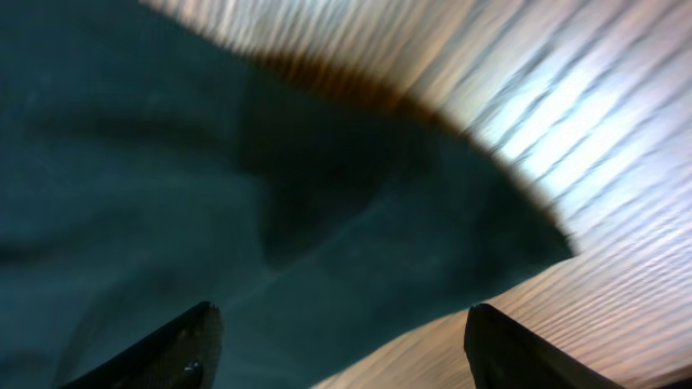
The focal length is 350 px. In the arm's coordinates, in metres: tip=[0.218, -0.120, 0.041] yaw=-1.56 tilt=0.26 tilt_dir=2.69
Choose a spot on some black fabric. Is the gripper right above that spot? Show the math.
Black fabric: at (202, 187)
Where the gripper would land: (358, 208)
Error right in the picture ≈ -0.061 m
Error up in the picture ≈ 0.004 m
Picture right, in the arm's axes = (cos(yaw), sin(yaw)) = (cos(-1.56), sin(-1.56)) = (0.011, -1.000)
Picture up, in the arm's axes = (-sin(yaw), cos(yaw)) = (1.000, 0.011)
Move = error right · picture right + error up · picture up = -0.061 · (0.011, -1.000) + 0.004 · (1.000, 0.011) = (0.003, 0.061) m
Goal = tip + move = (0.218, -0.120) + (0.003, 0.061) = (0.221, -0.059) m
Distance to move = √(0.003² + 0.061²) = 0.061 m
Lined up (within 0.02 m)? 0.061 ≥ 0.02, so no
